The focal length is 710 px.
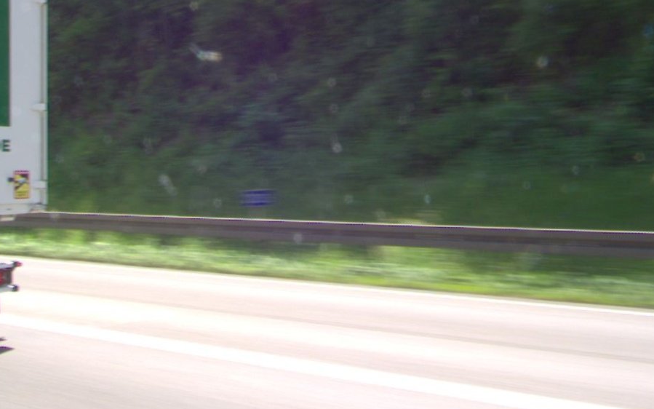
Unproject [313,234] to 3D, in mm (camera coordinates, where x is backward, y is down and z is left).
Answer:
(-10793, 429, 210)

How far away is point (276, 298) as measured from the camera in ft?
28.5

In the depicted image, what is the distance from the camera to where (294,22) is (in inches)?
885

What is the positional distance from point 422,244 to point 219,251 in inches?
175

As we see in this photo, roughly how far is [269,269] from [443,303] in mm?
3104

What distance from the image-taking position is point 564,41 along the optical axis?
17.9 meters

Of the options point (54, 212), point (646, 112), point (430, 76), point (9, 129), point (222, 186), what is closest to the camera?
point (9, 129)

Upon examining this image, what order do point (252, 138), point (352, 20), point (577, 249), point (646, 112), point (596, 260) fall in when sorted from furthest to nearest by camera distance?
1. point (352, 20)
2. point (252, 138)
3. point (646, 112)
4. point (596, 260)
5. point (577, 249)

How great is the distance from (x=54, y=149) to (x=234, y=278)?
4.78m

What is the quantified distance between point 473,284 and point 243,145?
10.1m

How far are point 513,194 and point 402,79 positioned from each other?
548cm

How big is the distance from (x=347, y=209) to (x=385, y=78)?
5.34 metres

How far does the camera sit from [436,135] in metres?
14.6

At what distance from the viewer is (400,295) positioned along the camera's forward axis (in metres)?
8.97

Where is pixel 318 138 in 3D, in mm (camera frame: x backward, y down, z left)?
(-17010, -1521, 219)

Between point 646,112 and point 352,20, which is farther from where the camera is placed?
point 352,20

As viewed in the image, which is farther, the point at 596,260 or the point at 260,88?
the point at 260,88

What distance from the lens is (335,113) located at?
18436 millimetres

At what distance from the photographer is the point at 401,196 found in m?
13.7

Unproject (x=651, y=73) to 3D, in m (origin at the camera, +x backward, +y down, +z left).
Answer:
(-14.12, -2.43, -6.20)

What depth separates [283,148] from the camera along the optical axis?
1770 centimetres

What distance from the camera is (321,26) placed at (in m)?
22.7

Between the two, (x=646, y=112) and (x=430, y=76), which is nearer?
(x=646, y=112)
